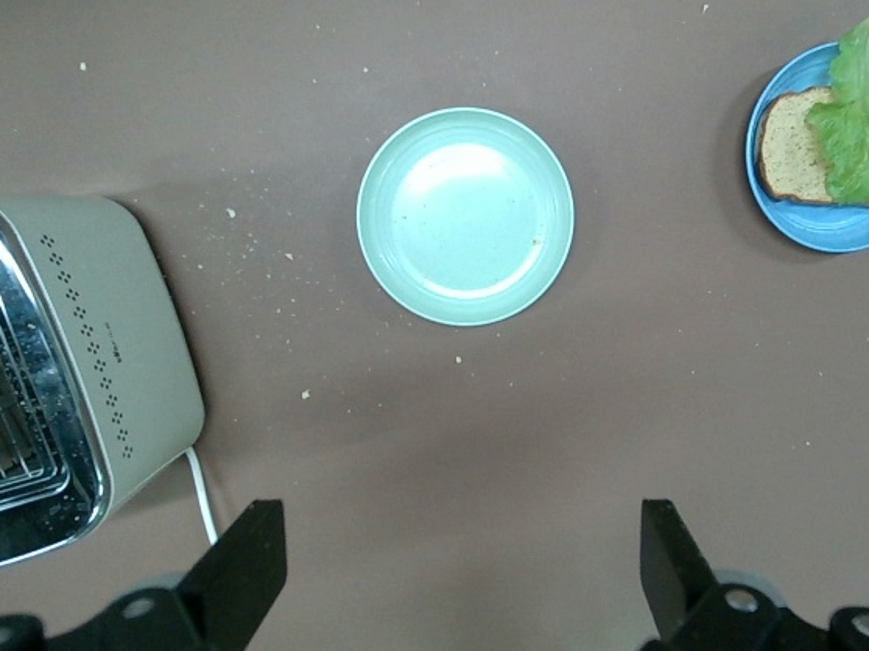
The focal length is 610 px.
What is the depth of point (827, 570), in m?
0.653
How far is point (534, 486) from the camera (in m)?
0.614
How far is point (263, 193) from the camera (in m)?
0.558
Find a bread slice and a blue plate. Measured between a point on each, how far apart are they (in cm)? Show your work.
Bread slice: at (790, 164), depth ≈ 57.6 cm
Blue plate: at (464, 206), depth ≈ 56.9 cm
Difference in the image plane ≈ 31.5 cm
Depth difference = 57.6 − 56.9 = 0.7 cm
Total distance = √(difference in the image plane² + depth difference²) = √(31.5² + 0.7²) = 31.5 cm
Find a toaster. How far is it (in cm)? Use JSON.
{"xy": [102, 405], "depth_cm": 41.4}
